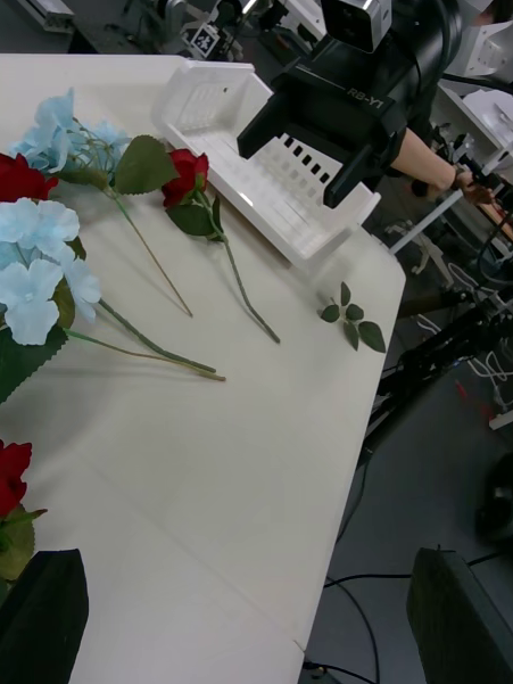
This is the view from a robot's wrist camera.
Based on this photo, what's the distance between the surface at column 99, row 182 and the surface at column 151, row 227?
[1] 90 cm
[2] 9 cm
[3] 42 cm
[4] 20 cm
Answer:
[2] 9 cm
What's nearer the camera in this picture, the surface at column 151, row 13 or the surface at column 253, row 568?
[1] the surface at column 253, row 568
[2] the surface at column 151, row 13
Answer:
[1] the surface at column 253, row 568
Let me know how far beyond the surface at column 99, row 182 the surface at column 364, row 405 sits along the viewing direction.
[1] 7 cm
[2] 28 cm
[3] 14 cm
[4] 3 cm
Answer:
[3] 14 cm
